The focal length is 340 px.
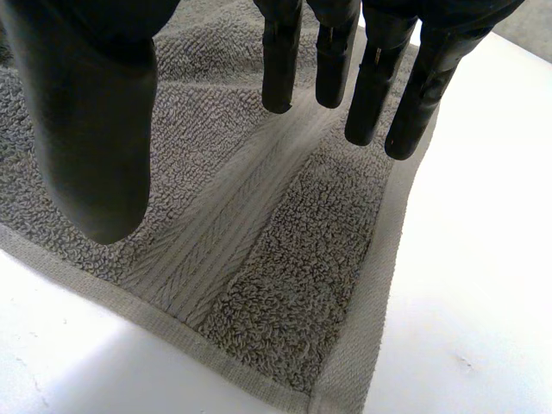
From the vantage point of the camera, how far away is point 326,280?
172 millimetres

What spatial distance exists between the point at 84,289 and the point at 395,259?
0.515 feet

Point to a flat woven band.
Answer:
(224,241)

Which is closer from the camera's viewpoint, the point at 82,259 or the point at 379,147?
the point at 82,259

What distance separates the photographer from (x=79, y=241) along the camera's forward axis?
15.6 centimetres

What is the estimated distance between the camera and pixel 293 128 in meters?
0.228

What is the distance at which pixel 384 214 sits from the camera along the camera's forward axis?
0.675ft

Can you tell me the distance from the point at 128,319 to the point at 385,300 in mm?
123

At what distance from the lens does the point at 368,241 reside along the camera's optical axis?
19.2 centimetres

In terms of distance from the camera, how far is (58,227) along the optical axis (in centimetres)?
15.7

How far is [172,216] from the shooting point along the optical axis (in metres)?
0.173

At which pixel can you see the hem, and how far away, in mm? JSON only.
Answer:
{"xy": [379, 285], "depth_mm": 178}

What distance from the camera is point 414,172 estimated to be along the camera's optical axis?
24.0 centimetres

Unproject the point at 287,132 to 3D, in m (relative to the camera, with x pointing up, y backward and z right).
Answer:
(0.047, -0.225, 0.010)

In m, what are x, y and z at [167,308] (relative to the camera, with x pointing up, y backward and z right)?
(-0.045, -0.148, -0.046)

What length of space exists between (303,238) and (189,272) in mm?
62

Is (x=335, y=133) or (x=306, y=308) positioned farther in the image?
(x=335, y=133)

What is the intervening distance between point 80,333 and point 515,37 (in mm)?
755

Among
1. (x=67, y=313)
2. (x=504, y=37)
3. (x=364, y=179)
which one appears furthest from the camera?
(x=504, y=37)
